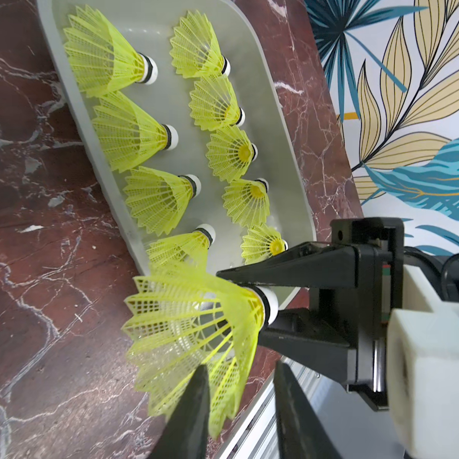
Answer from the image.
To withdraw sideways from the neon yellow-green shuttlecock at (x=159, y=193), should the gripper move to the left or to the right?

right

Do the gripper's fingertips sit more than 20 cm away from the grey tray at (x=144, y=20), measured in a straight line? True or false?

true

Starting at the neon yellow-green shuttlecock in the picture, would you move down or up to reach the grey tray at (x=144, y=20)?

up

